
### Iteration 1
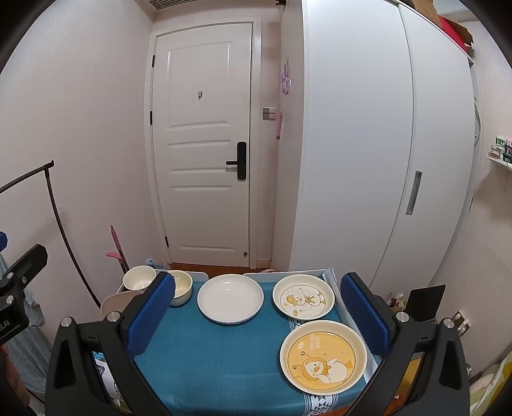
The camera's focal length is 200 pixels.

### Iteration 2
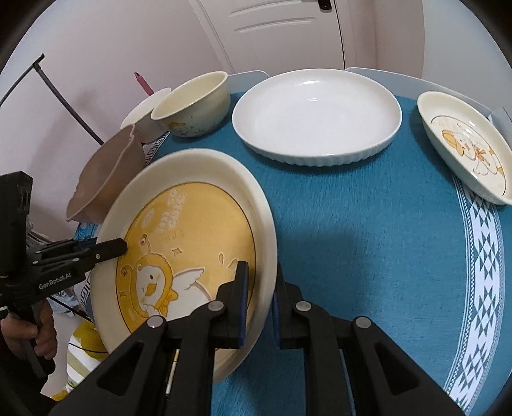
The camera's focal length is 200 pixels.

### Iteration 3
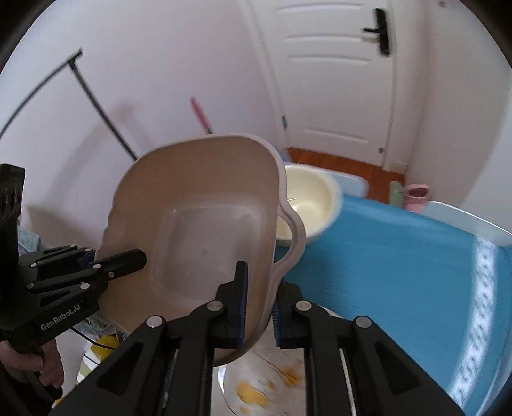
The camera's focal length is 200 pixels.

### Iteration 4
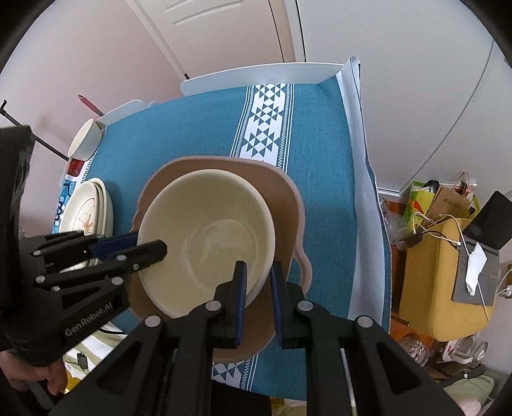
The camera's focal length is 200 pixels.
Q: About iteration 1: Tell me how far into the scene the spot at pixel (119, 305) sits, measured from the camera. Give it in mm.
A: Somewhere near 391 mm.
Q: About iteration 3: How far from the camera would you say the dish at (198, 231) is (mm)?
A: 176 mm from the camera.
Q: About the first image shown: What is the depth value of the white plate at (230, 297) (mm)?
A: 492 mm from the camera.
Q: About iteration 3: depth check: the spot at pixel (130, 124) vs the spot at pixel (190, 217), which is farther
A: That's the spot at pixel (130, 124).
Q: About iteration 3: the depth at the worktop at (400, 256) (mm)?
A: That's 200 mm.
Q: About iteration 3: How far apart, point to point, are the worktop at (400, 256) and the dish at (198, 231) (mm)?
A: Just about 242 mm.
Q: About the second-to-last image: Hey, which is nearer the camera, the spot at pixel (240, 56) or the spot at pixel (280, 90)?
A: The spot at pixel (240, 56), by the look of it.
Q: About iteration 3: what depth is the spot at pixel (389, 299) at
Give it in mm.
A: Around 177 mm.
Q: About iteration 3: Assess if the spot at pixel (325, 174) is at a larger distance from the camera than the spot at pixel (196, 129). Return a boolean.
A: false
